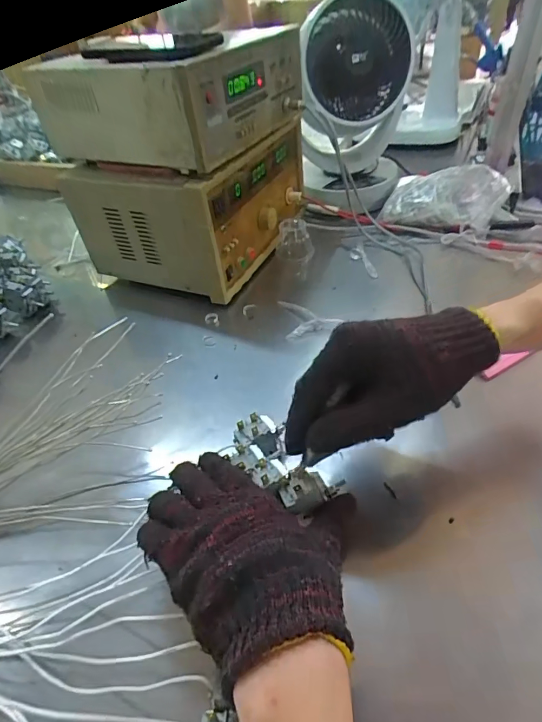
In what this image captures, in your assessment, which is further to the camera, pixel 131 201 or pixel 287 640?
pixel 131 201

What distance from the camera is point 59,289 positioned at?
652 millimetres

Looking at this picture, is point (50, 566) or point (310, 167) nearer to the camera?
point (50, 566)

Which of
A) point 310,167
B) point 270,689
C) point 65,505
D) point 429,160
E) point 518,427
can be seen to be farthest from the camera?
point 429,160

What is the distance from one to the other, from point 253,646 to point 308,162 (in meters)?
0.775

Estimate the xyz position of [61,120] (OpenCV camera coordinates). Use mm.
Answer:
(-278, -319, 546)

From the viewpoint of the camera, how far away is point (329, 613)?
0.746 feet

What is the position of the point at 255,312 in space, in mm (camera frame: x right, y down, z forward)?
(-22, -69, 584)

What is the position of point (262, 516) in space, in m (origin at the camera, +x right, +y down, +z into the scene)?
(-0.006, 0.103, 0.273)

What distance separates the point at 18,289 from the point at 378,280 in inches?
21.04

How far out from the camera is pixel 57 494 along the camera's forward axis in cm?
40.1

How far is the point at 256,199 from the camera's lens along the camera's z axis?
62.4 centimetres

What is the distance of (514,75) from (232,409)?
719 mm

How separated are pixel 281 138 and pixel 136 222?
0.855ft

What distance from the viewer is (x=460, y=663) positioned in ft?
1.708

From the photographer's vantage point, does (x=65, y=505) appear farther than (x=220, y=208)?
No

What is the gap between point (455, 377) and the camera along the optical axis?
278 mm

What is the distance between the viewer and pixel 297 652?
213mm

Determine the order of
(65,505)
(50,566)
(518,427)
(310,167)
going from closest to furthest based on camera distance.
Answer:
1. (50,566)
2. (65,505)
3. (518,427)
4. (310,167)

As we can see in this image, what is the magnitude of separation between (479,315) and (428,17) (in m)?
0.933

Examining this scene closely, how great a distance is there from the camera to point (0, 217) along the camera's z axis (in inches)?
44.09

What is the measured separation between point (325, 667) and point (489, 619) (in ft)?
1.449

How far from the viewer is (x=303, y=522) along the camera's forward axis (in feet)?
1.092
